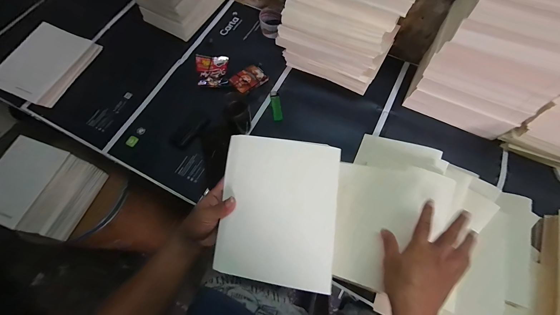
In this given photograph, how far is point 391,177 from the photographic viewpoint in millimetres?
472

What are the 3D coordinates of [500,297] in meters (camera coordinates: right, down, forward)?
(0.361, 0.230, 0.408)

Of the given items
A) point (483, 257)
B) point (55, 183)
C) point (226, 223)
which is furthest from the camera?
point (55, 183)

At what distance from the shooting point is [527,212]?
472 mm

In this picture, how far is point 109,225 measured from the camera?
2.797ft

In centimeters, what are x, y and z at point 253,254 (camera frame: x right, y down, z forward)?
(-4.1, 15.0, 38.4)

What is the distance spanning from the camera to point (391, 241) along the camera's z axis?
393mm

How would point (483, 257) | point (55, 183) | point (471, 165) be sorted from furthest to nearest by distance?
point (55, 183) → point (471, 165) → point (483, 257)

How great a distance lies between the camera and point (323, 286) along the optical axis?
345 mm

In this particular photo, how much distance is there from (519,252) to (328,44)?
0.530 meters

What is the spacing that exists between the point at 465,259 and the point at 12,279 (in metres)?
1.906

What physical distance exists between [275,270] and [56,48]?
2.709 feet

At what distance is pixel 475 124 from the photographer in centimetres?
57.8

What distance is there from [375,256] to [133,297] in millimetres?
400

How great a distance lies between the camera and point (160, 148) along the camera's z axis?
0.607 metres

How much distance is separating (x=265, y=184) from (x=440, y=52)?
0.416 m

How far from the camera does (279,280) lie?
367 mm

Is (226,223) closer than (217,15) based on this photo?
Yes

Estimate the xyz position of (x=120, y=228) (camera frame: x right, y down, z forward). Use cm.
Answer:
(-56.9, 25.2, 88.6)

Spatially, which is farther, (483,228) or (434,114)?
(434,114)

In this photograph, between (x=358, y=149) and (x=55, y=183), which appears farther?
(x=55, y=183)

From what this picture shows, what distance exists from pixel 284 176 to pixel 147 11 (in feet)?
2.234

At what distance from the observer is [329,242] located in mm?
366
